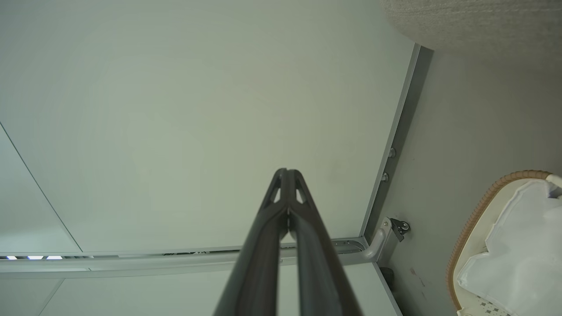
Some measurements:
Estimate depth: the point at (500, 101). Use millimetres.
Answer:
422 millimetres
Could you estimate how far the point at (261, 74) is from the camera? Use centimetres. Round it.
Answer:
58 centimetres
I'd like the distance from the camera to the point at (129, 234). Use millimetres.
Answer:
807 millimetres
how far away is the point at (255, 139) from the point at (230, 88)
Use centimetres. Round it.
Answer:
17 centimetres
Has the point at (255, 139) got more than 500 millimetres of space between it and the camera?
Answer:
yes
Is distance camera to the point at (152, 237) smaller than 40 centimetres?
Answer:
no
